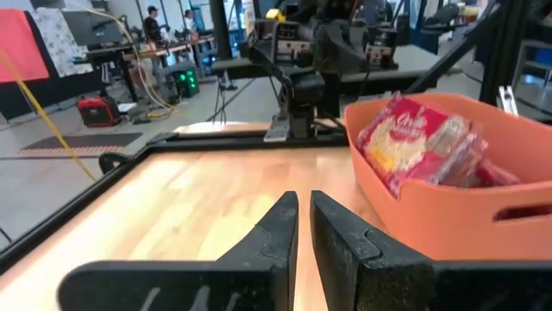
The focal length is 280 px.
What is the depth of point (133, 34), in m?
4.277
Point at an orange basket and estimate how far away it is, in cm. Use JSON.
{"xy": [443, 219], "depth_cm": 24.1}
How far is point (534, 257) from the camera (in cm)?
26.6
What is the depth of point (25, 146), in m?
3.449
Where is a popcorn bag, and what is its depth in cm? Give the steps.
Position in the image: (420, 143)
Edges: (386, 185), (452, 115)
Apparent span = sqrt((452 - 386)^2 + (185 - 115)^2) = 96 px
Real span ≈ 9.7 cm
Depth = focal length * real span / apparent span = 280 * 9.7 / 96 = 28.3 cm
